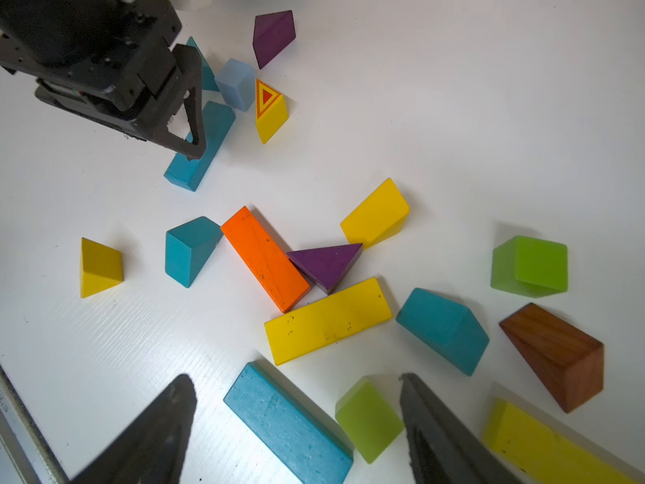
In the approach direction, what's the distance between the fingertips and the teal block near column 435, row 318? [cm] Just the number.
8.0
Tool tip moves 5 centimeters along its heading. Still short of the purple triangle near column 325, row 264 afterwards?
Yes
Within 3 centimeters, is the end effector aimed at the yellow bar near column 309, row 328?
No
State the lateral offset of the purple triangle near column 325, row 264 with respect to the gripper tips. [cm] Just the number. Count right as positive.
2.4
Along the direction of approach, how far does the yellow bar near column 309, row 328 lie ahead of the tips? [cm] Just the number.
8.9
Relative to the hand, does the teal block near column 435, row 318 fall on the left or right?
right
